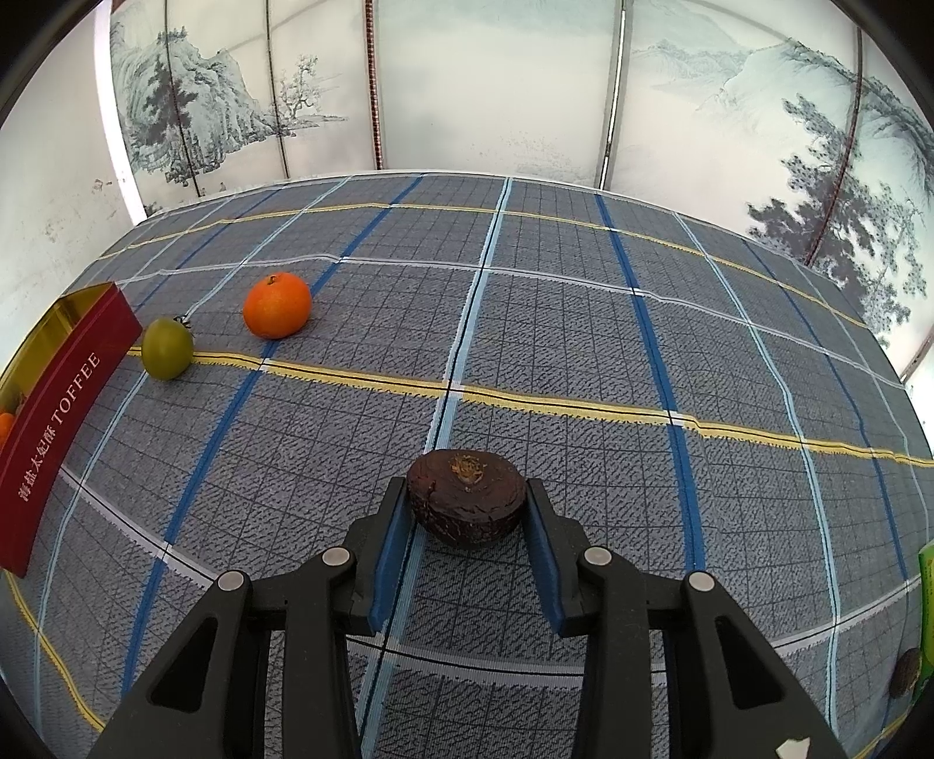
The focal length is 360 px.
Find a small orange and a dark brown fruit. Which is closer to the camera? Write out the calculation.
Small orange: at (277, 306), depth ≈ 16.7 cm
Dark brown fruit: at (468, 496), depth ≈ 10.2 cm
Depths: 10.2 < 16.7
Closer to the camera: dark brown fruit
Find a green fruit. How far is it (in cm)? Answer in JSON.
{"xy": [167, 341], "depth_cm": 14.9}
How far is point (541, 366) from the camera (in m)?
0.169
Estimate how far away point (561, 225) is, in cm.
27.8
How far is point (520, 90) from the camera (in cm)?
50.1
